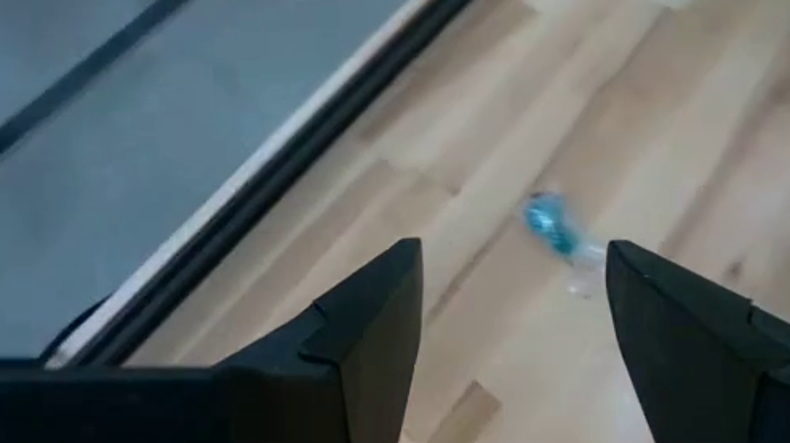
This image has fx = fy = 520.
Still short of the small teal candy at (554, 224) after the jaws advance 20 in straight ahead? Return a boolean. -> False
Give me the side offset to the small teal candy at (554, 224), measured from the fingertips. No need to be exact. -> Right by 2 in.
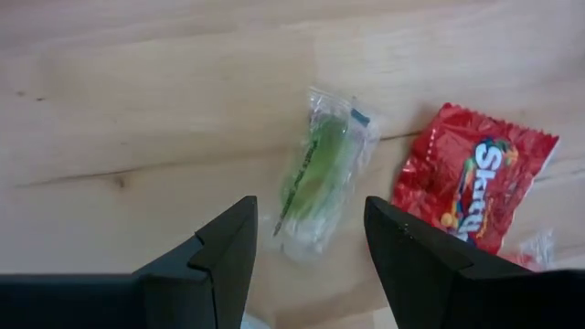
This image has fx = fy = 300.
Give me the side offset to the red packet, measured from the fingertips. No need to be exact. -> Right by 3 in.
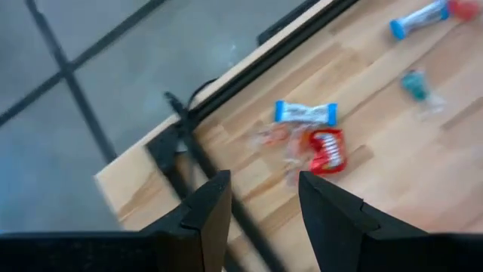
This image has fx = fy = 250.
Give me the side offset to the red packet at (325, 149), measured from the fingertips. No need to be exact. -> Right by 4 in.
